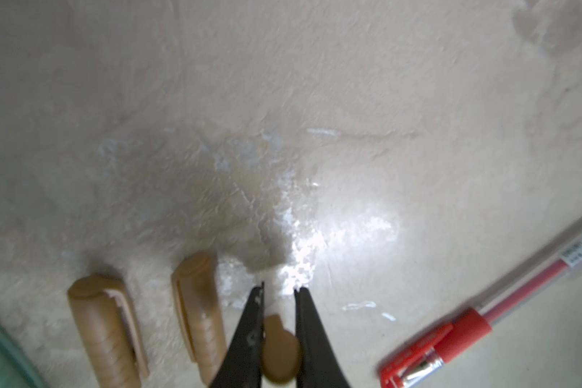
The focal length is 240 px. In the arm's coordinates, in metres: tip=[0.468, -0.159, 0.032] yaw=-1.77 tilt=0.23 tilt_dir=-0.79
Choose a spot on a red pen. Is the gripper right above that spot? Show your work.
Red pen: at (450, 339)
Where the gripper would land: (278, 304)
Offset right in the picture ≈ 0.093 m
Offset up in the picture ≈ -0.045 m
Picture right, in the arm's axes = (cos(yaw), sin(yaw)) = (cos(-1.77), sin(-1.77)) = (-0.198, -0.980)
Picture up, in the arm's axes = (-sin(yaw), cos(yaw)) = (0.980, -0.198)
Move = offset right × picture right + offset up × picture up = 0.093 × (-0.198, -0.980) + (-0.045) × (0.980, -0.198) = (-0.063, -0.082) m
Target = tip + move = (0.468, -0.159) + (-0.063, -0.082) = (0.405, -0.241) m
Distance to move = √((-0.063)² + (-0.082)²) = 0.103 m
Lined up (within 0.02 m)? 0.103 ≥ 0.02, so no
